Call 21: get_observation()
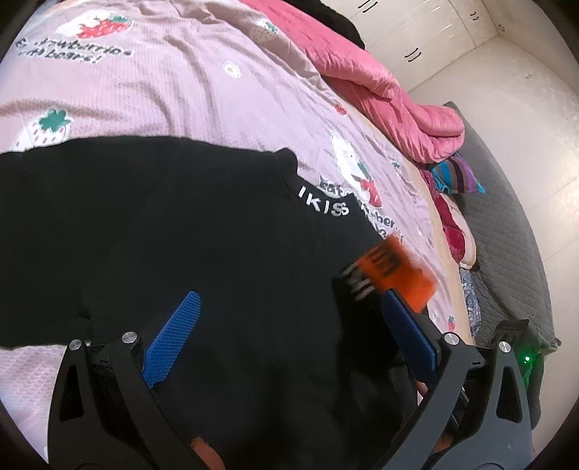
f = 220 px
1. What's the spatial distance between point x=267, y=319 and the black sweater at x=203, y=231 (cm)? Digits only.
7.9
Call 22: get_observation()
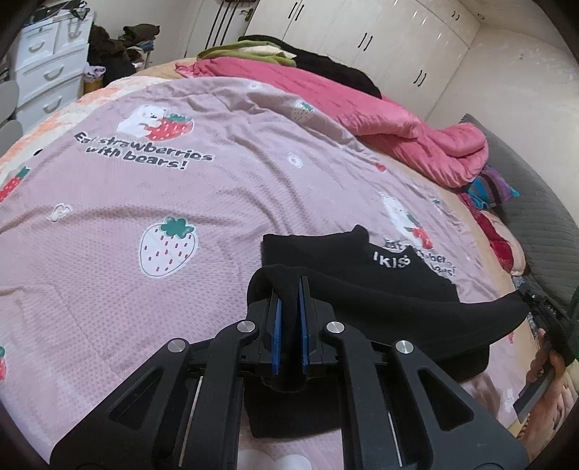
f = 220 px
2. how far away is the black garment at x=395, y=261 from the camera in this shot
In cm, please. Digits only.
34.0
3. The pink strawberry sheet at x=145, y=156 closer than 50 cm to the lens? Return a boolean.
true
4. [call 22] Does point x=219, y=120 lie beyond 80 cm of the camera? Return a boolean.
false
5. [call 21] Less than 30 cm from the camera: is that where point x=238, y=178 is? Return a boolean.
true
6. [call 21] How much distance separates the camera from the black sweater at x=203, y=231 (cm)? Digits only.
15.1
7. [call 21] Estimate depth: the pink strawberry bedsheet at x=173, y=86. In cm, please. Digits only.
18.6
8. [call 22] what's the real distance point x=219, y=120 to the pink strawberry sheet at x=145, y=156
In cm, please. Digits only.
18.8
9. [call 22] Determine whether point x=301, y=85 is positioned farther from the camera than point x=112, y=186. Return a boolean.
true
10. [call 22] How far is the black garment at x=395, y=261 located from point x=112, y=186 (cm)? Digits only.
43.0
